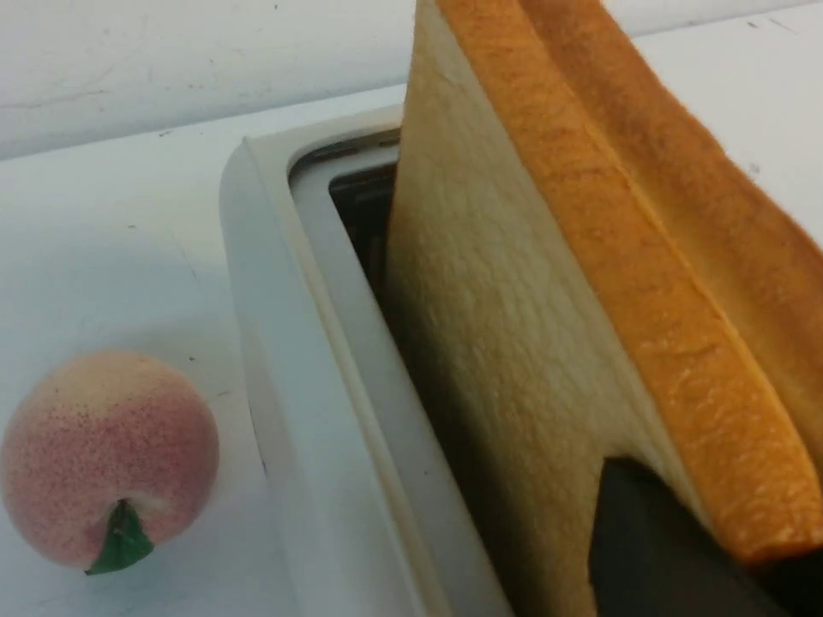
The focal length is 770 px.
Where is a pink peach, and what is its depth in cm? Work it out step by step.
Location: (109, 459)
Opposite edges: (50, 372), (161, 543)
Size in the image = √((161 - 50)² + (543 - 372)²) = 204 px
True size ≈ 7.5 cm
Distance = focal length · true size / size in the image = 770 · 7.5 / 204 = 28.3 cm
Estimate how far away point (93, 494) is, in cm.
26.7
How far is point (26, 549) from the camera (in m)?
0.315
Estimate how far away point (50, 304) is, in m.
0.389
